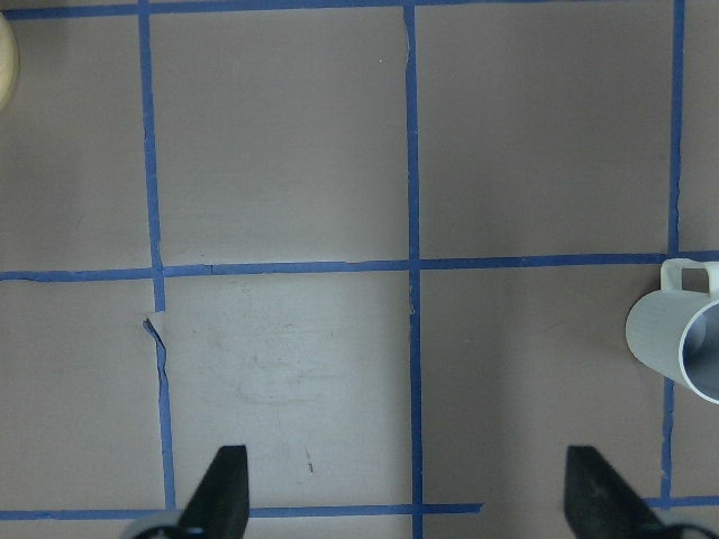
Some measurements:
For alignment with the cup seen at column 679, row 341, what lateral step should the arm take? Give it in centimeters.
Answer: Estimate: 22.6 centimeters right.
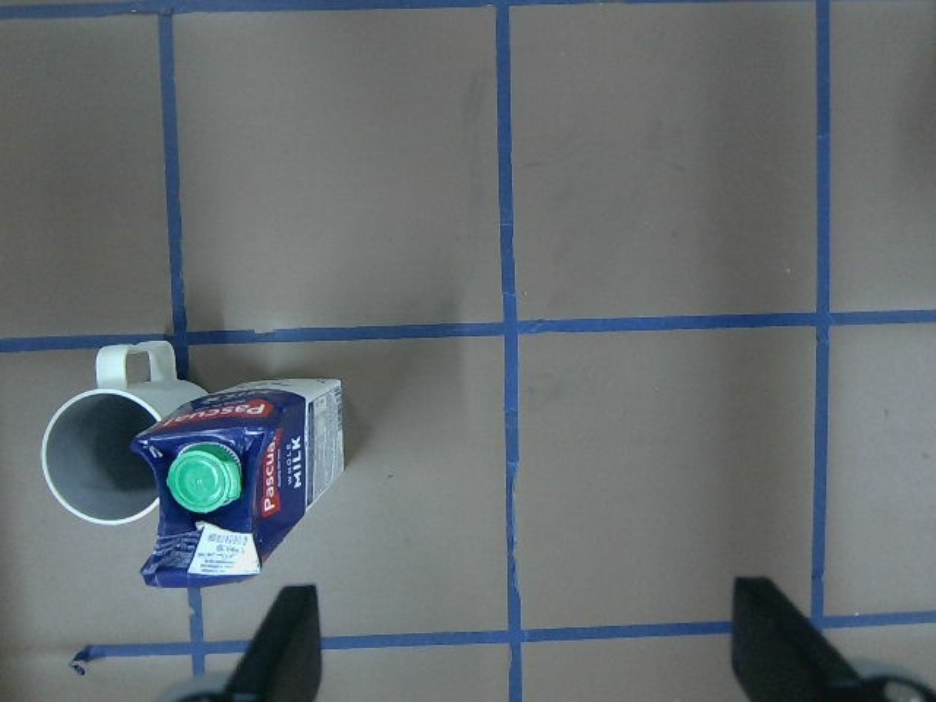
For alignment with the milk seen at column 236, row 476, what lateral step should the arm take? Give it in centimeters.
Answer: Estimate: 12.1 centimeters left.
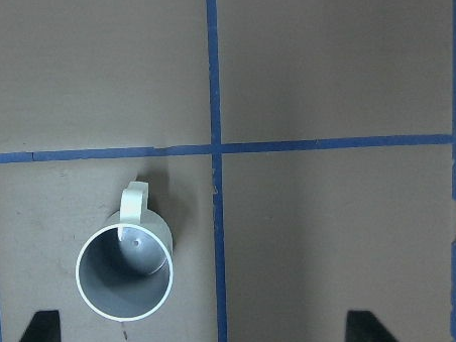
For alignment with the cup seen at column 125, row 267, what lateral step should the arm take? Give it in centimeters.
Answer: Estimate: 5.4 centimeters left.
